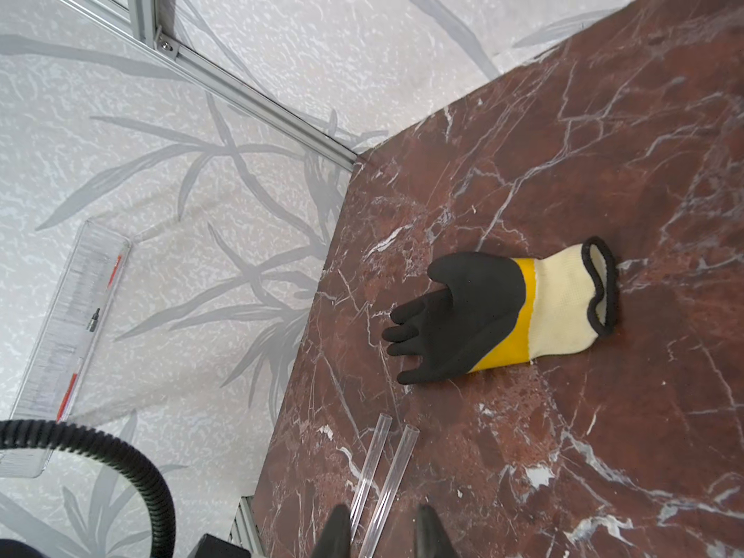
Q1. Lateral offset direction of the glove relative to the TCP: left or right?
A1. right

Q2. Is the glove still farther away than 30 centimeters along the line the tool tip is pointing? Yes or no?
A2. no

